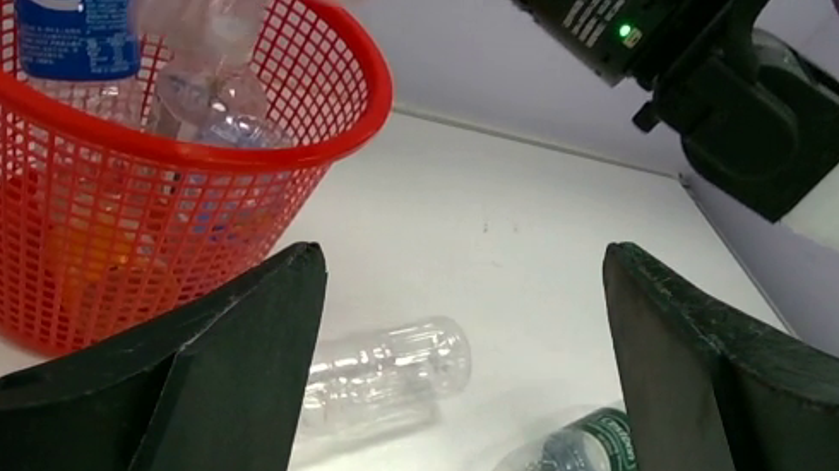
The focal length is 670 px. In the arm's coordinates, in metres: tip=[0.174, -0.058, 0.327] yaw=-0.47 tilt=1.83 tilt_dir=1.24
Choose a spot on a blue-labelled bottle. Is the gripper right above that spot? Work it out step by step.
Blue-labelled bottle: pixel (71, 0)
Where the gripper would land: below the image
Gap right in the image ≈ -0.188 m
Gap up in the image ≈ 0.247 m
Image right, in the arm's axes = (cos(yaw), sin(yaw)) = (cos(-0.47), sin(-0.47)) = (0.892, -0.453)
Image up, in the arm's axes = (-sin(yaw), cos(yaw)) = (0.453, 0.892)
Move = gap right * image right + gap up * image up = -0.188 * (0.892, -0.453) + 0.247 * (0.453, 0.892) = (-0.056, 0.305) m
New position = tip + move = (0.174, -0.058) + (-0.056, 0.305) = (0.118, 0.247) m
Distance to move = sqrt((-0.056)^2 + 0.305^2) = 0.310 m
Lined up (within 0.02 m)? 0.310 >= 0.02, so no
